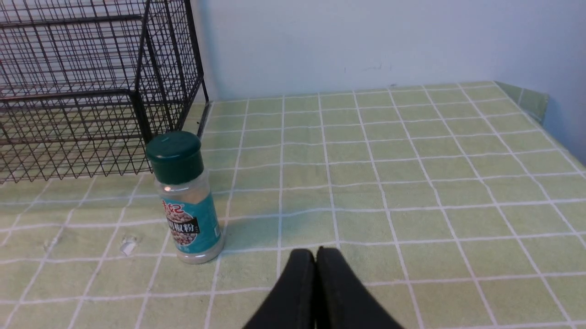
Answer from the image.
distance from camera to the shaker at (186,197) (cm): 29.6
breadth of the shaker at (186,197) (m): 0.035
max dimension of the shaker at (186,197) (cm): 10.7
